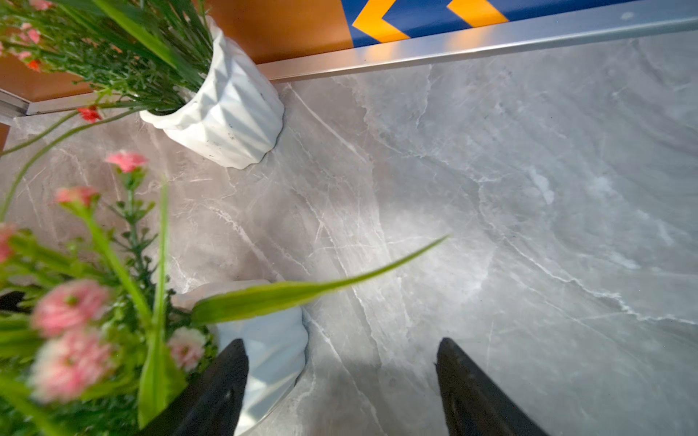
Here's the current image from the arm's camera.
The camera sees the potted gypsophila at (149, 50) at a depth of 6 inches.
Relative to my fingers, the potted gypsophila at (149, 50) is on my left.
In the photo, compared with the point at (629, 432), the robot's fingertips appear higher.
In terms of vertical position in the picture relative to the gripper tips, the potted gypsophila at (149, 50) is further up.
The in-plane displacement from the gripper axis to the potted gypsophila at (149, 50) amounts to 4 inches to the left and 4 inches up.
